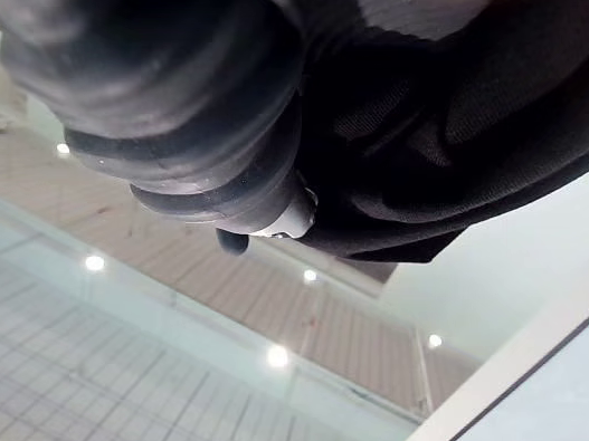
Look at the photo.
How far away from the viewer does pixel x=505, y=181 sit in centimetres?
About 8.1 centimetres.
How far does the camera sit from pixel x=122, y=169 in centimetres?
About 6.0 centimetres.
Any idea how far pixel x=440, y=227 is from pixel x=505, y=181 in centimetres?
About 1.9 centimetres.
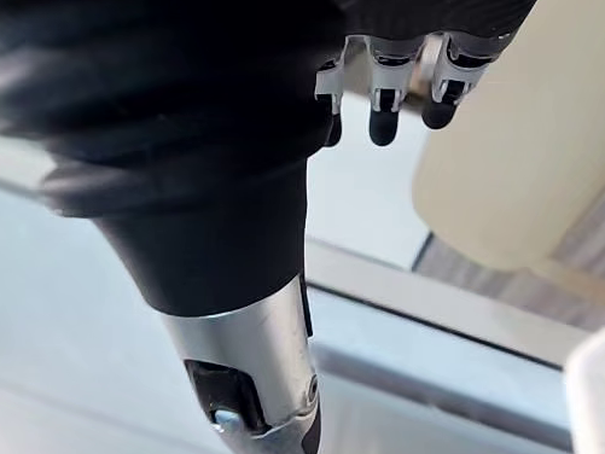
How far away from the viewer does pixel x=449, y=389 sit in centimetres?
About 52.3 centimetres.
How far does the camera sit from pixel x=274, y=265 in centimetres?
About 6.9 centimetres.
Any idea how far pixel x=228, y=275 is from pixel x=274, y=265 in centimetres?
About 0.9 centimetres.
